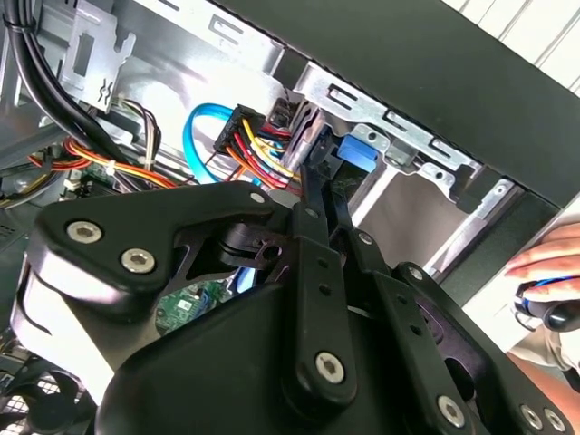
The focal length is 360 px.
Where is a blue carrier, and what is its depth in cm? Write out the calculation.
Location: (358, 149)
Edges: (340, 144), (375, 161)
Size in the image = √((375 - 340)² + (161 - 144)²) = 39 px
Actual size ≈ 1.6 cm
Depth = focal length · actual size / size in the image = 360 · 1.6 / 39 = 14.8 cm
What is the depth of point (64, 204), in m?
0.074
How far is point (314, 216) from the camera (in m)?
0.123
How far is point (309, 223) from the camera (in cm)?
11.6
